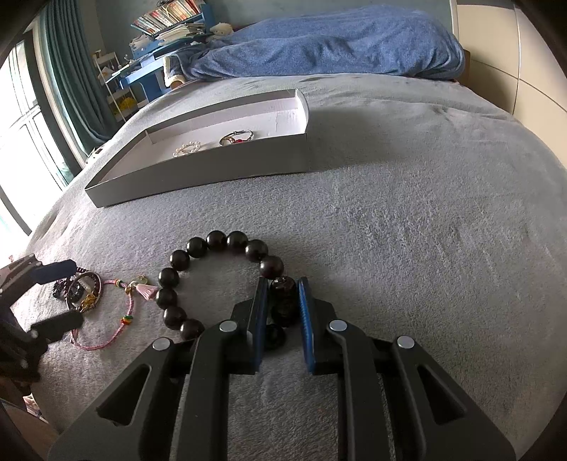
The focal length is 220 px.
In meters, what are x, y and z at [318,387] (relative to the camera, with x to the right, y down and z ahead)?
(0.017, 0.069, 0.079)

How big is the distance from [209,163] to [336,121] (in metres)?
0.186

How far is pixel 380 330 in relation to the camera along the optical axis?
9.2 centimetres

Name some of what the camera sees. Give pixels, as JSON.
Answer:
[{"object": "dark bead bracelet", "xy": [198, 248]}]

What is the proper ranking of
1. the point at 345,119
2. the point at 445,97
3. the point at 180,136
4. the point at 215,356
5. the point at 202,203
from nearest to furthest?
the point at 215,356 < the point at 202,203 < the point at 345,119 < the point at 180,136 < the point at 445,97

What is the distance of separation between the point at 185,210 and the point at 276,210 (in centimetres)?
8.4

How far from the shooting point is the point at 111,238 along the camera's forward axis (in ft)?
0.582

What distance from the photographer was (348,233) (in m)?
0.137

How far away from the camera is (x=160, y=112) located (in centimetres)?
56.2

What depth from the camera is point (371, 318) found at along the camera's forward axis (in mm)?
97

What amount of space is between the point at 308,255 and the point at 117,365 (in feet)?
0.482

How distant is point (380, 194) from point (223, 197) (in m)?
0.131

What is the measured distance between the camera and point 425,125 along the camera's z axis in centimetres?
23.9

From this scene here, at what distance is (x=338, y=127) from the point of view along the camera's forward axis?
252 mm

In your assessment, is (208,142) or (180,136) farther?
(180,136)

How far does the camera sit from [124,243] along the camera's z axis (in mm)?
169

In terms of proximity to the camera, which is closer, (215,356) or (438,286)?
(215,356)

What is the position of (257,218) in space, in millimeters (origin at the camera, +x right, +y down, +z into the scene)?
(-17, -11, 160)
